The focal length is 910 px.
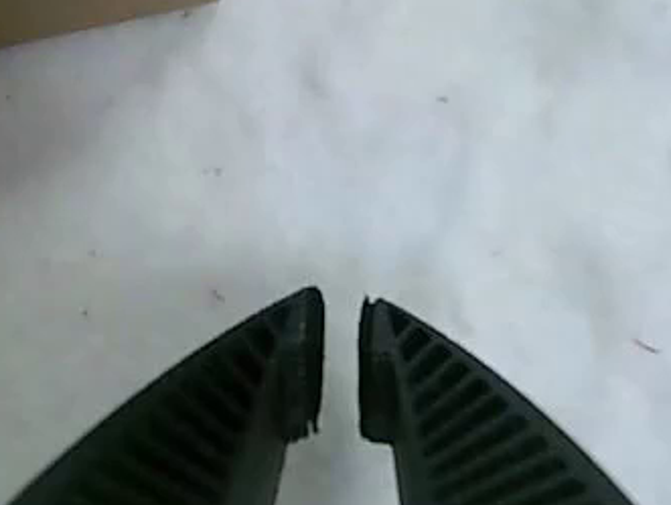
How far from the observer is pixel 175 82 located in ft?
0.56

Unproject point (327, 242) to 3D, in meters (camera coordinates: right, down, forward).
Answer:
(-0.001, -0.002, 0.166)

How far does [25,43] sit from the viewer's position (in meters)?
0.17

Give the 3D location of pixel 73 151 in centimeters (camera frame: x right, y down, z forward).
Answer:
(-4.8, -1.9, 17.0)

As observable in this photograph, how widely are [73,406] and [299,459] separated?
0.133 ft

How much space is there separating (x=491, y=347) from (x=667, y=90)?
5.8 cm

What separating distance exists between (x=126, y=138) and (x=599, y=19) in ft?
0.30

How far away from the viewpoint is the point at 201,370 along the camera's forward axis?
0.391ft

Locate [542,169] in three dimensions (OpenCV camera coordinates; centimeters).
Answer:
(3.8, -1.5, 16.5)

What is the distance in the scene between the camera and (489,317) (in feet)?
0.54

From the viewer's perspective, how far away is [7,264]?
16.8 centimetres

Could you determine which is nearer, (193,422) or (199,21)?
(193,422)

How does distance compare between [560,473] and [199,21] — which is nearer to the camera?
[560,473]

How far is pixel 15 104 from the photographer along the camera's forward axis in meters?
0.17

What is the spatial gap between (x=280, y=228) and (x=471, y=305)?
0.04 metres

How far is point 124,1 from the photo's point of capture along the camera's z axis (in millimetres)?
153

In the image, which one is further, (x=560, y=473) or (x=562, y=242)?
(x=562, y=242)

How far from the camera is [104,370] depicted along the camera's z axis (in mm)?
165

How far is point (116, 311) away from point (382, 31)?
0.07 metres

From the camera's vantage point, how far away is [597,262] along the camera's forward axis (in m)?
0.16

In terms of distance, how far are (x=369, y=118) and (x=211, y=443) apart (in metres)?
0.08
